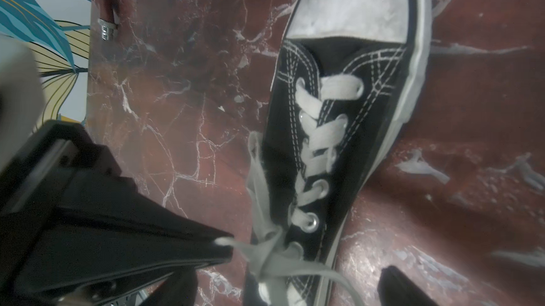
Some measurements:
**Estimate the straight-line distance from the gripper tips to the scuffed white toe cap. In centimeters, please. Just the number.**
12.2

